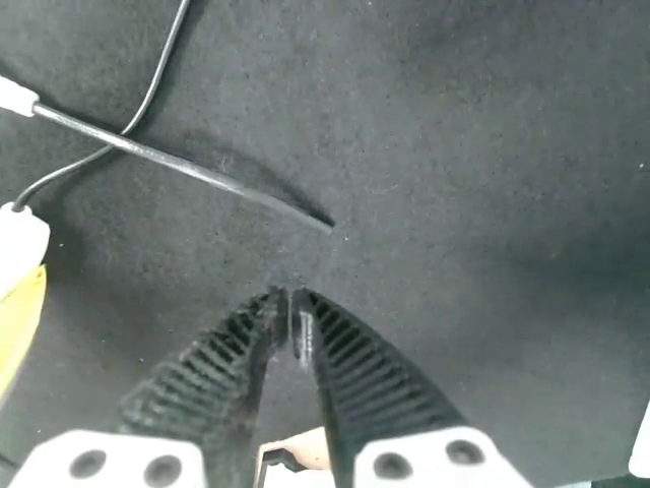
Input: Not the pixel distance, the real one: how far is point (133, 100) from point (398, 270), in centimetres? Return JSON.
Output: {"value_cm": 13.1}
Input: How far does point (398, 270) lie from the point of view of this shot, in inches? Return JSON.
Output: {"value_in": 8.2}
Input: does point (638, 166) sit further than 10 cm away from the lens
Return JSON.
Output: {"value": true}
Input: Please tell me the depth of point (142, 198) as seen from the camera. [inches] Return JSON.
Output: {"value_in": 7.8}
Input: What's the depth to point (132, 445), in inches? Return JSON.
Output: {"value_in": 3.0}
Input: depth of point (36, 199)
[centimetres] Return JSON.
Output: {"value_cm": 20.1}
